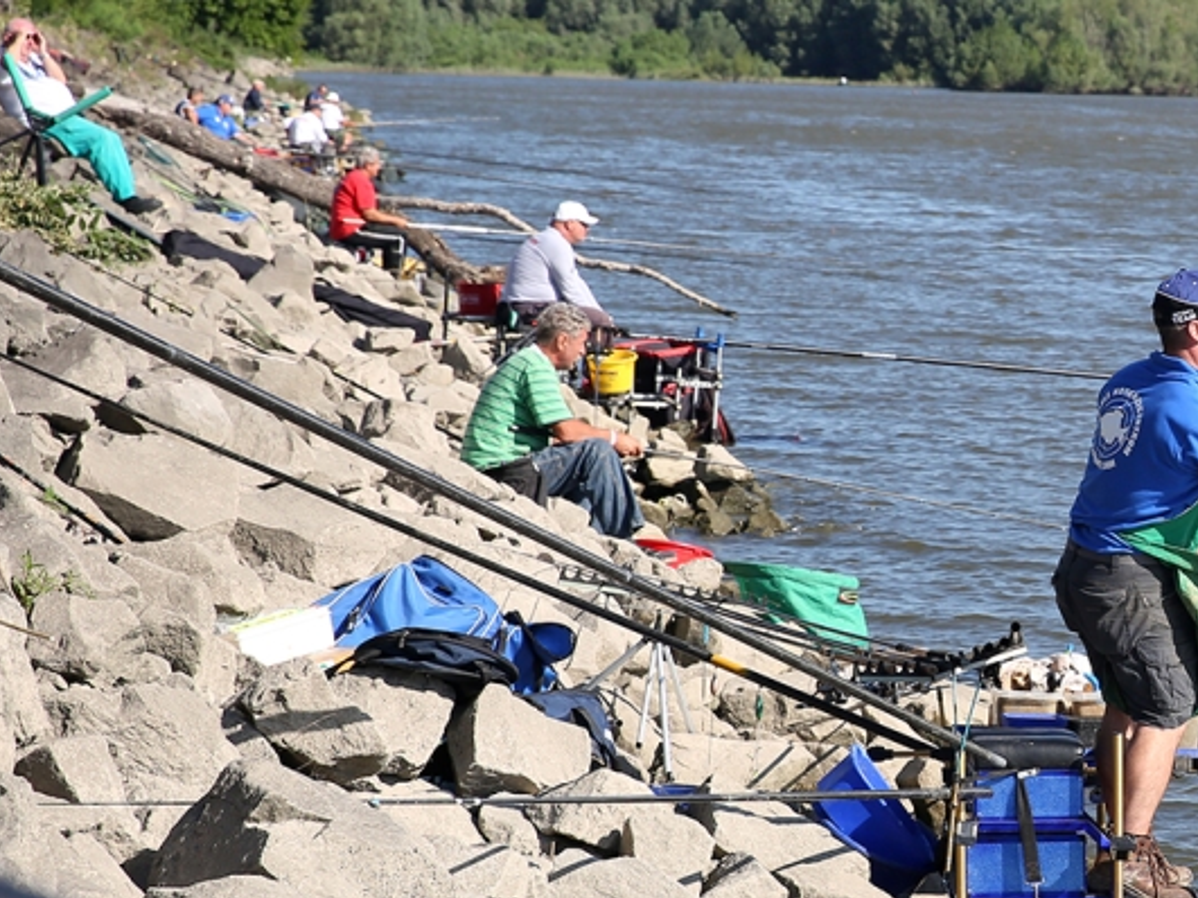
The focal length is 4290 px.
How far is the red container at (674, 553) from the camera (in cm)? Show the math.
Edges: (634, 542), (714, 558)
Actual size ~ 33.4 cm
Size in the image = sqrt((714 - 634)**2 + (558 - 542)**2) = 82 px
Distance = focal length * actual size / size in the image = 4290 * 33.4 / 82 = 1747.4 cm
